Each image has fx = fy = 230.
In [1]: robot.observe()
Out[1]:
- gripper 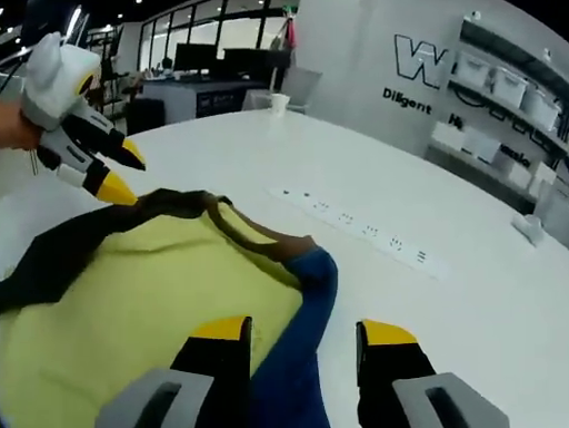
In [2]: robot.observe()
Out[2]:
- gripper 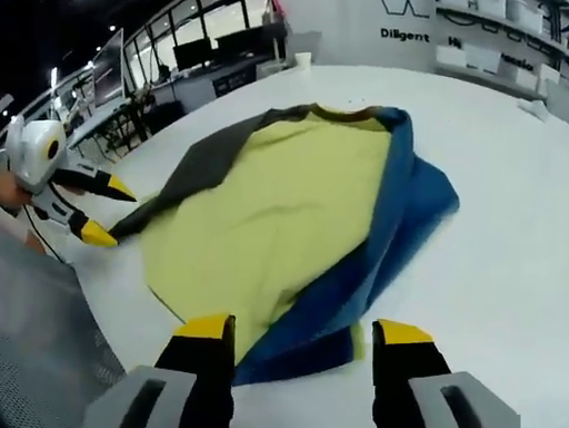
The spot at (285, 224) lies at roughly nine inches from the camera.
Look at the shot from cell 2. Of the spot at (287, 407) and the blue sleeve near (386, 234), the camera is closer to the spot at (287, 407).
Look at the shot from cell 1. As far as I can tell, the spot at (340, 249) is eleven inches from the camera.
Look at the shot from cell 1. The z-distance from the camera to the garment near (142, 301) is seven inches.
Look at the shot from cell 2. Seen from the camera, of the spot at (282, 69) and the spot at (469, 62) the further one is the spot at (282, 69).
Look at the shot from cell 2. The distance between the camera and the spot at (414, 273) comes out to six inches.
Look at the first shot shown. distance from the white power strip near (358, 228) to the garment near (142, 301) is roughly eleven inches
